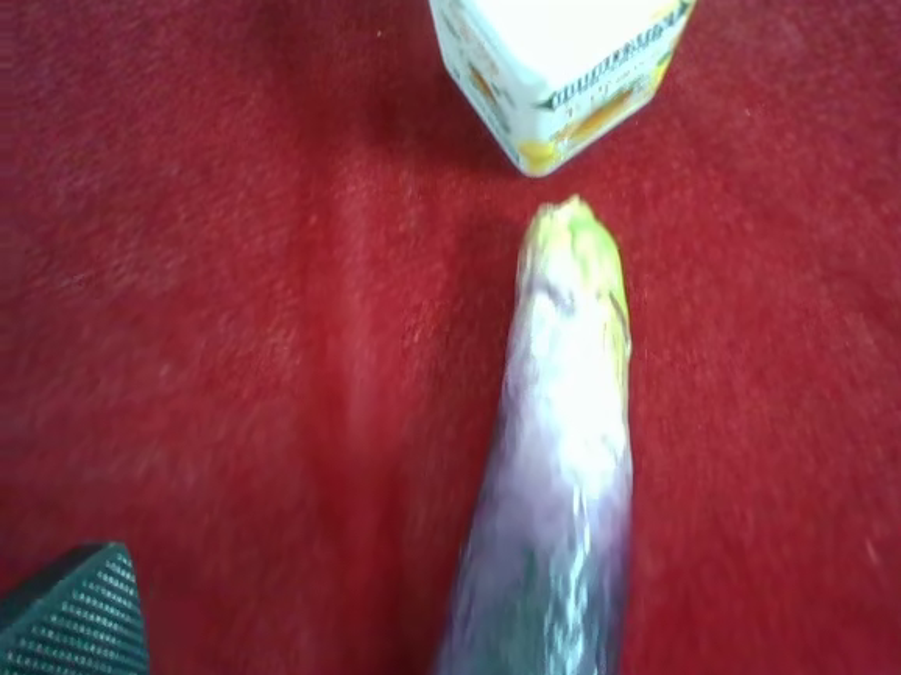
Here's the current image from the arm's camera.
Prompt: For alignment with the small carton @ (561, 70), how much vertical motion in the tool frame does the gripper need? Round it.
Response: Up 6 cm

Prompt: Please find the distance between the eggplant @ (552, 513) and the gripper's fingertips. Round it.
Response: 8 cm

